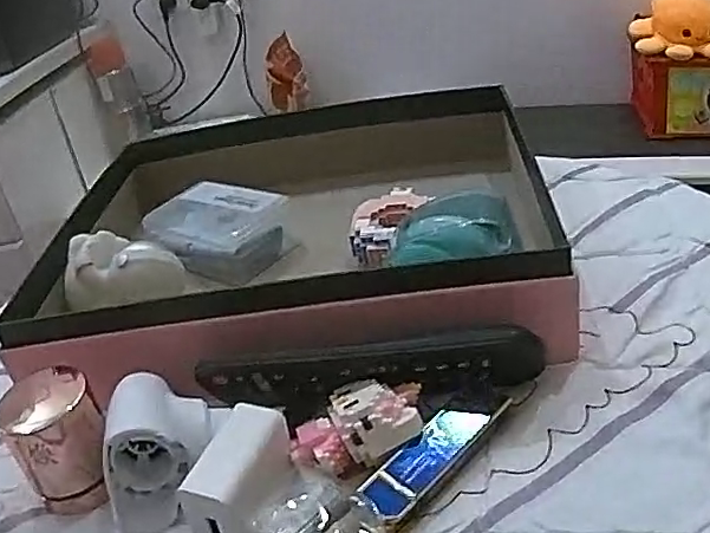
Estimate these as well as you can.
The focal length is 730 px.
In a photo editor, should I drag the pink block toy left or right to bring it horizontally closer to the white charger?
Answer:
left
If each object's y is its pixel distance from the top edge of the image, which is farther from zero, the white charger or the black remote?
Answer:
the white charger
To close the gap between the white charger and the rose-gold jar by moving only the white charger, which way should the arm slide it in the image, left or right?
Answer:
left
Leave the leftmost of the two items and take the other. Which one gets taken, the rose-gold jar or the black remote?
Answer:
the black remote
